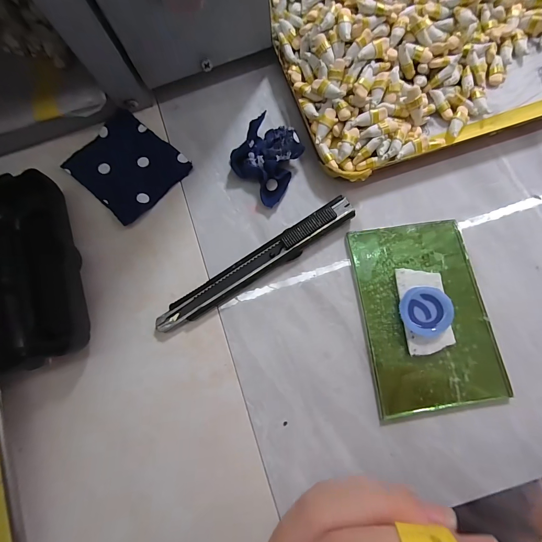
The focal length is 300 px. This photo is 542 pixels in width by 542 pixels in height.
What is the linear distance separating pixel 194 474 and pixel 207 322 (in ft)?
0.28

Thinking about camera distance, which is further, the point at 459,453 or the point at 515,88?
the point at 515,88

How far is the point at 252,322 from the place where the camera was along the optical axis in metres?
0.18

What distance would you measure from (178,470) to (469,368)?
0.561 ft

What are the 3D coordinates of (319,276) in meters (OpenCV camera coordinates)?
(0.029, 0.003, 0.184)

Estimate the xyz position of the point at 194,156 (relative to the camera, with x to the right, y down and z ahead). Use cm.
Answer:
(-5.1, -7.7, 20.3)

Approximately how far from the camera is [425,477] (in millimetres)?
159

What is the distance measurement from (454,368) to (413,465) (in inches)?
2.22

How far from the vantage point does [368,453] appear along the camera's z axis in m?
0.16

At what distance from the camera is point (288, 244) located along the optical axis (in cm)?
17.8

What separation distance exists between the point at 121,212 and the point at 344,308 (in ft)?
0.50

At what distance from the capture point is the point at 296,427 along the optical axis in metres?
0.17

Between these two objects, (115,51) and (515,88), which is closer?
(115,51)

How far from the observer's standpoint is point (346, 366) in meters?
0.17

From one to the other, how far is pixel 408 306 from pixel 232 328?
102 mm

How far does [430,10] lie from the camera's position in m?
0.19

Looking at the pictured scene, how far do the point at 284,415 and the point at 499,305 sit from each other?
13.8 centimetres

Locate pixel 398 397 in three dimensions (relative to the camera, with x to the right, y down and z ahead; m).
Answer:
(0.069, 0.069, 0.165)

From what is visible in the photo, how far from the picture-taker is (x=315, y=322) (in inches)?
7.08

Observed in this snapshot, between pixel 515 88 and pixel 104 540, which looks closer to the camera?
pixel 104 540

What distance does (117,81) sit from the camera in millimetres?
187
